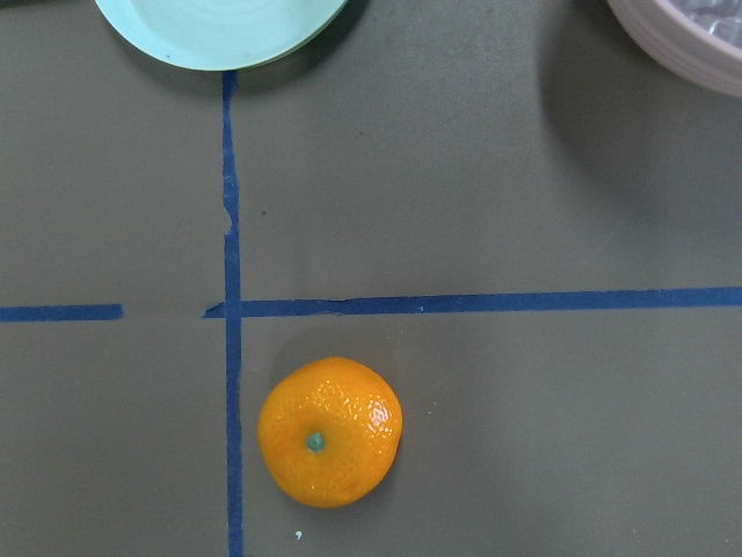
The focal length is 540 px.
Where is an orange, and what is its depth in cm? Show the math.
Position in the image: (331, 418)
Endpoints: (271, 472), (392, 391)
Size in pixels = sqrt((392 - 271)^2 + (472 - 391)^2) = 146 px
Actual size ≈ 7.4 cm
Distance from the camera = focal length * actual size / size in pixels = 540 * 7.4 / 146 = 27.4 cm
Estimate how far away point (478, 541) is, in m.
0.301
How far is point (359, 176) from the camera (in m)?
0.315
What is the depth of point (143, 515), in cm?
33.1
